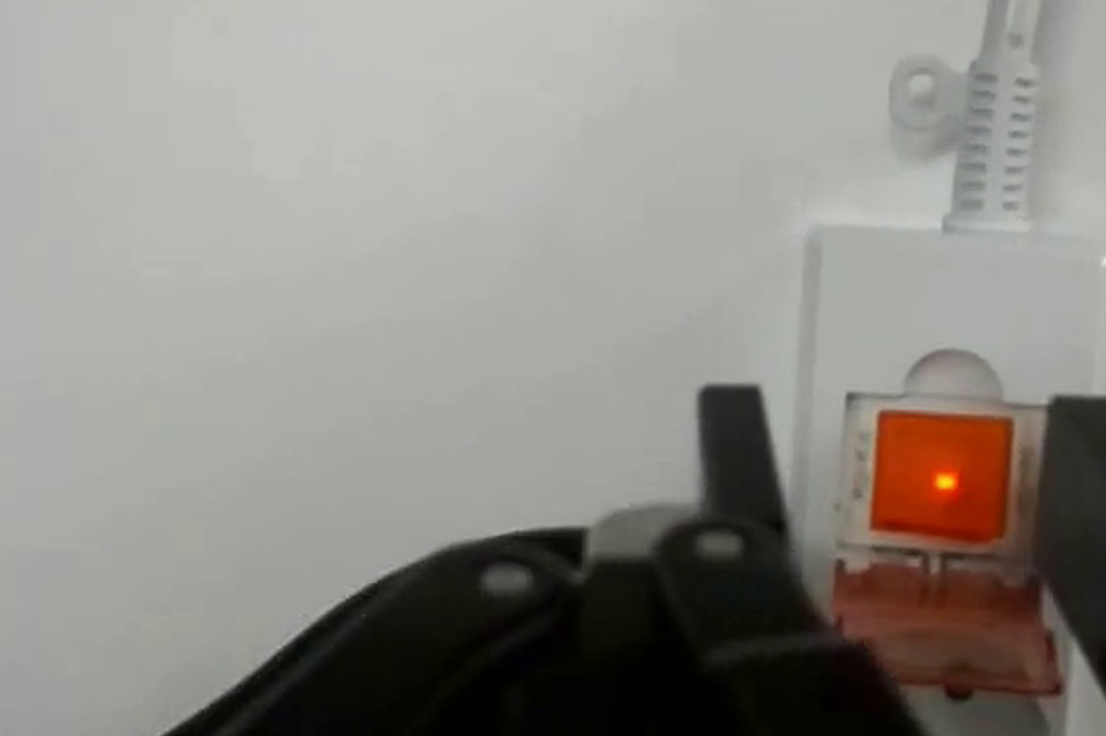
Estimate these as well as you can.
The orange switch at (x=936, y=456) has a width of 2.1cm.
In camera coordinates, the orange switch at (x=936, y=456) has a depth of 23.2cm.
